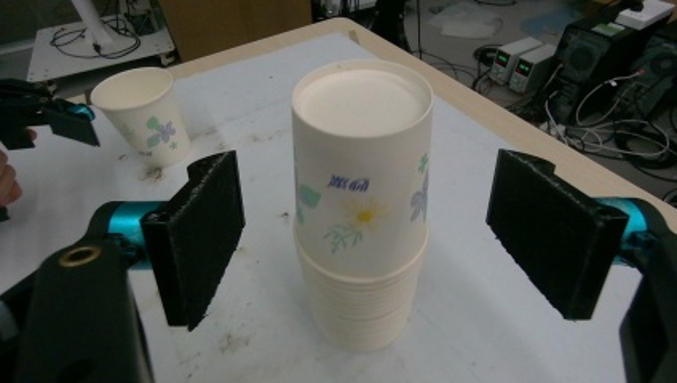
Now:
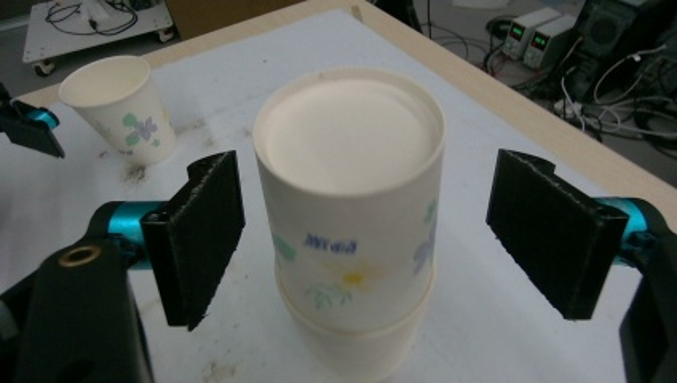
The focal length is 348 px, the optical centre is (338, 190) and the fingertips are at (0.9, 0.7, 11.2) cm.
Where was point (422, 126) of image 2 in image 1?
[416, 100]
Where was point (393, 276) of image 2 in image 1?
[395, 218]
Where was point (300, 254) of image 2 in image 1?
[324, 197]
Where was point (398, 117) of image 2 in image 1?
[397, 94]
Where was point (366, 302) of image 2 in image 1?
[374, 243]
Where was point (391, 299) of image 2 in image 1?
[393, 242]
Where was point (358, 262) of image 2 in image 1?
[369, 200]
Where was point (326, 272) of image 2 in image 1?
[343, 211]
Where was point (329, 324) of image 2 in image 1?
[342, 270]
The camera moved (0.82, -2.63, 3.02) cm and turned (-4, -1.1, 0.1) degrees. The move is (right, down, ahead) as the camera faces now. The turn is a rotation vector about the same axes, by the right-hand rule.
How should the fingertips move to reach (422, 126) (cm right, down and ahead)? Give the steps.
In image 1: (416, 100)
Lens distortion: small
With the camera's turn undone = (416, 100) rotated by (4, 1.1, -0.1) degrees = (425, 73)
Shift in y = 73 - 126 = -53 px
Pixels from centre = 73 - 190 = -117 px
Depth = (focal length · move down - pixels from centre · move ahead) / shift = (348 · (-2.63) - (-117) · 3.02) / (-53) = (-915.24 - (-353.34)) / (-53) = -561.9 / (-53) = 10.6 cm
Right of the camera = (x - centre x) · depth / focal length = (422 - 338) · 10.6 / 348 = 2.6 cm
Down from the camera = (y - centre y) · depth / focal length = (126 - 190) · 10.6 / 348 = -1.9 cm
Offset = (right, down, depth) - fingertips = (2.6, -1.9, 10.6) - (0.9, 0.7, 11.2) = (1.7, -2.6, -0.6) cm
Would the fingertips close on that exact spot? no
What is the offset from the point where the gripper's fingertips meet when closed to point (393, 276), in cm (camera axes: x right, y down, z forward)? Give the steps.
In image 1: (395, 218)
Lens distortion: small
With the camera's turn undone = (395, 218) rotated by (4, 1.1, -0.1) degrees = (402, 194)
Shift in y = 194 - 276 = -82 px
Pixels from centre = 194 - 190 = 4 px
Depth = (focal length · move down - pixels from centre · move ahead) / shift = (348 · (-2.63) - 4 · 3.02) / (-82) = (-915.24 - 12.08) / (-82) = -927.32 / (-82) = 11.3 cm
Right of the camera = (x - centre x) · depth / focal length = (393 - 338) · 11.3 / 348 = 1.8 cm
Down from the camera = (y - centre y) · depth / focal length = (276 - 190) · 11.3 / 348 = 2.8 cm
Offset = (right, down, depth) - fingertips = (1.8, 2.8, 11.3) - (0.9, 0.7, 11.2) = (0.9, 2.1, 0.1) cm
Would the fingertips close on that exact spot? no
